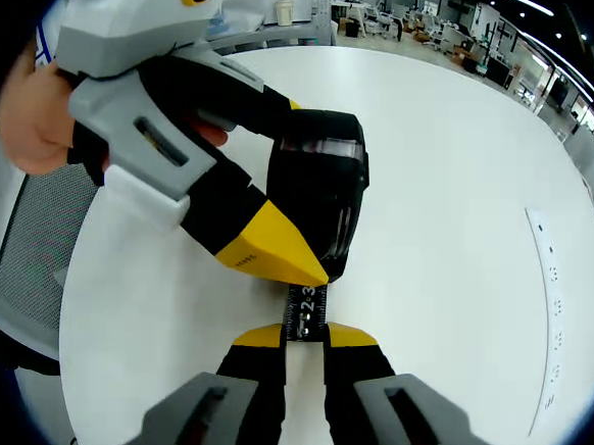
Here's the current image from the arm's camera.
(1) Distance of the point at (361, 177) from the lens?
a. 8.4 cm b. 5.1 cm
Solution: a. 8.4 cm
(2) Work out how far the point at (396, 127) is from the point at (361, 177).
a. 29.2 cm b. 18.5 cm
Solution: b. 18.5 cm
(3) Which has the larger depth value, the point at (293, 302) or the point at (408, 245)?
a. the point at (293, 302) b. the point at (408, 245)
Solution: b. the point at (408, 245)
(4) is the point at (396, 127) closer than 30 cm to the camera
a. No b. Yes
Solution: b. Yes
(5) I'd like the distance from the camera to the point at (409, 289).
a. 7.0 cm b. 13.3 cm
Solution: b. 13.3 cm
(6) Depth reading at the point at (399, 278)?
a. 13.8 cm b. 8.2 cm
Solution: a. 13.8 cm
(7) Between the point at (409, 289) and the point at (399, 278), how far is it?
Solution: 1.1 cm
